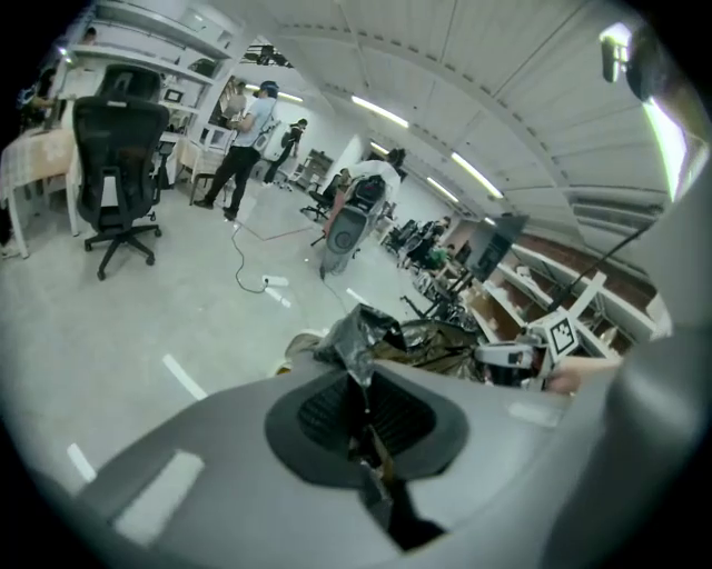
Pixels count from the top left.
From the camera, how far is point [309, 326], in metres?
1.26 m
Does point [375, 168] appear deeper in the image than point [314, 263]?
no
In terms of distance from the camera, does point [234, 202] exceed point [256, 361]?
yes
